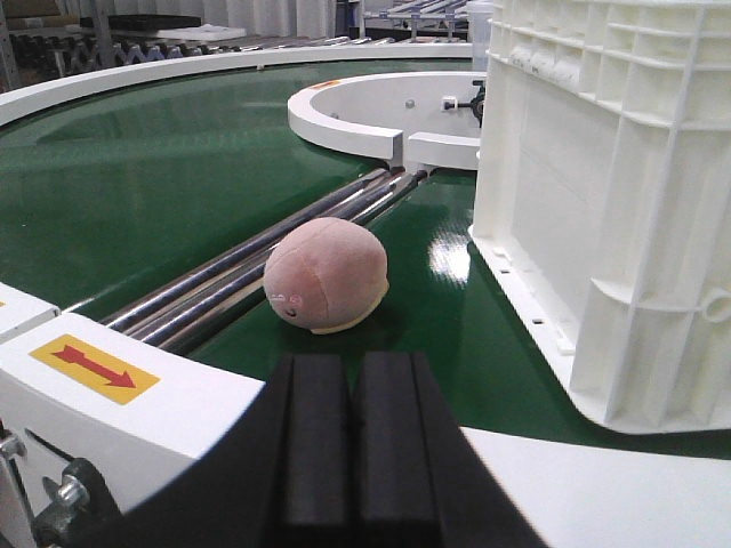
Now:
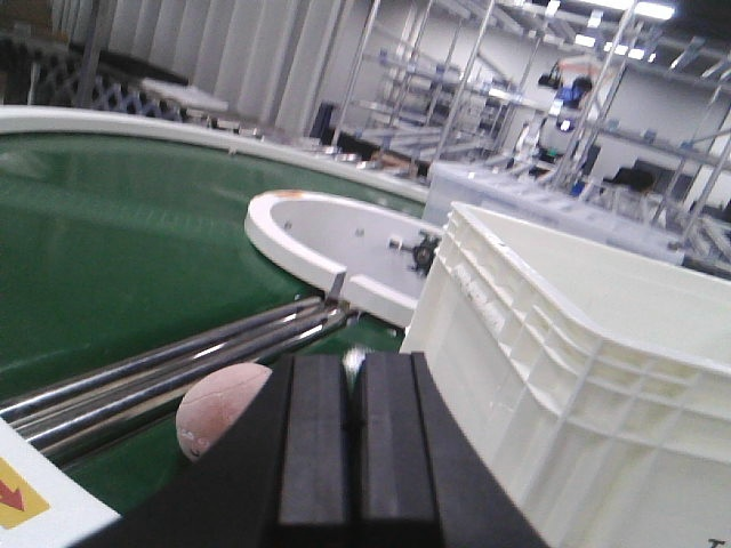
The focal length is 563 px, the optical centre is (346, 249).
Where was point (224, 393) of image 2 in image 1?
[300, 247]
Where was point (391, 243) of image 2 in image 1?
[446, 105]
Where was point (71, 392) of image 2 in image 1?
[164, 299]
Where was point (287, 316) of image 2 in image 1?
[354, 193]
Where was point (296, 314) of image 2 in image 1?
[363, 188]
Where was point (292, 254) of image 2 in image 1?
[343, 131]
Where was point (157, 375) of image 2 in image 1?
[242, 268]
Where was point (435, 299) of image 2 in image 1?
[501, 104]
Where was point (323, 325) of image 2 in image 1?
[394, 191]
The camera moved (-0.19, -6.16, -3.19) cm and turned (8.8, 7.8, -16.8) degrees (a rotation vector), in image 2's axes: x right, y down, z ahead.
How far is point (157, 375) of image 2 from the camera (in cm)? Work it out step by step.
In image 1: (242, 268)
Lens distortion: small
With the camera's turn undone = (242, 268) rotated by (-8.8, -7.8, 16.8) degrees = (145, 313)
Parallax in y = 313 − 375 = -62 px
Pixels from centre = 313 − 249 = 64 px
Depth = (focal length × move down − pixels from centre × move ahead) ÷ parallax = (563 × (-6.16) − 64 × (-3.19)) ÷ (-62) = (-3468.08 − (-204.16)) ÷ (-62) = -3263.92 ÷ (-62) = 52.6 cm
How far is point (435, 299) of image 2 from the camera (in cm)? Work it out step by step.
In image 1: (501, 104)
Lens distortion: small
With the camera's turn undone = (501, 104) rotated by (-8.8, -7.8, 16.8) degrees = (440, 232)
Parallax in y = 232 − 299 = -67 px
Pixels from centre = 232 − 249 = -17 px
Depth = (focal length × move down − pixels from centre × move ahead) ÷ parallax = (563 × (-6.16) − (-17) × (-3.19)) ÷ (-67) = (-3468.08 − 54.23) ÷ (-67) = -3522.31 ÷ (-67) = 52.6 cm
